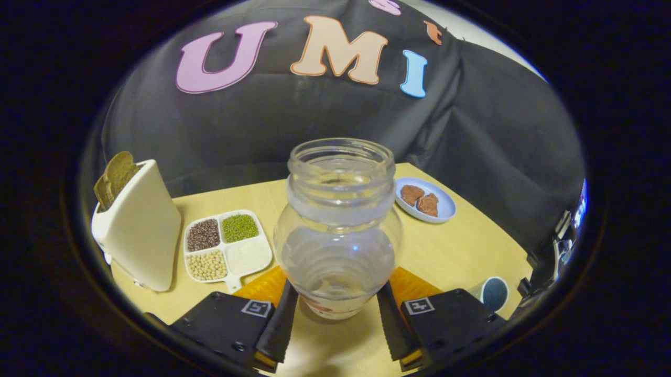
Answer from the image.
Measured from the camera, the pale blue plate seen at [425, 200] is 42.8cm away.
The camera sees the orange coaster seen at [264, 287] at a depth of 9.0cm.
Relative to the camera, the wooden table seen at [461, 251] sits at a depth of 30.7cm.
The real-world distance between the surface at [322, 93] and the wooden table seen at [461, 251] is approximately 62.8cm.
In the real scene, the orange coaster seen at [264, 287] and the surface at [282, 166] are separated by 50.3cm, point to point.
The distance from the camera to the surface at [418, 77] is 54.8cm.
